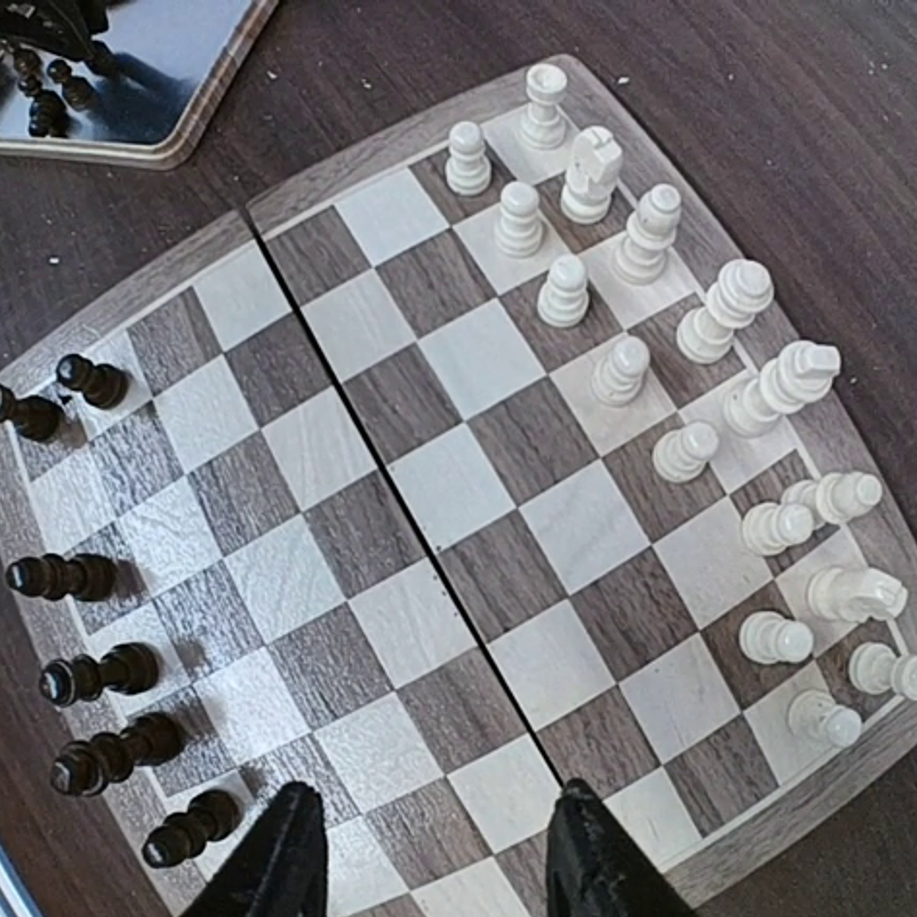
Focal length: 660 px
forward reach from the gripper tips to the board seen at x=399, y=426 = 126 millimeters.
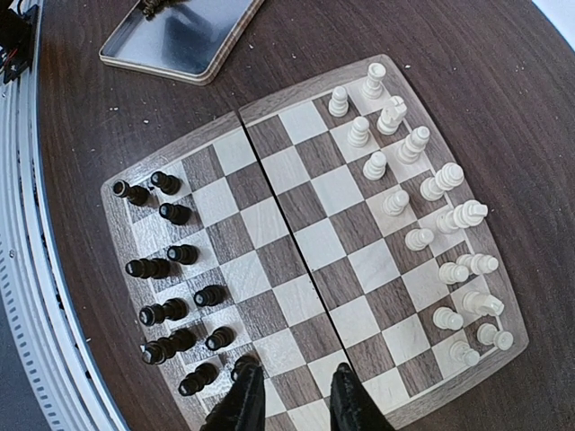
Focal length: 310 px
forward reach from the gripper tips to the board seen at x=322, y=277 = 113 millimeters.
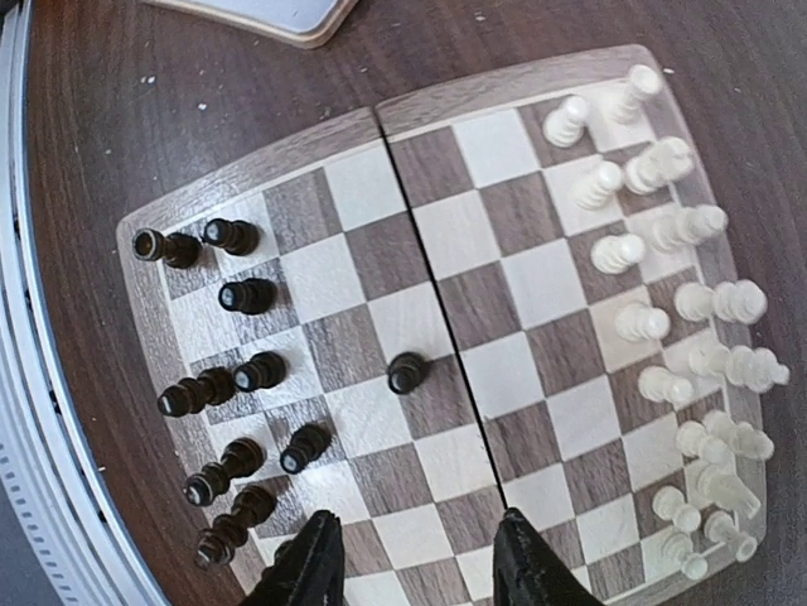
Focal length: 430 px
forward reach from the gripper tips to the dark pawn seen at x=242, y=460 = 60 millimeters.
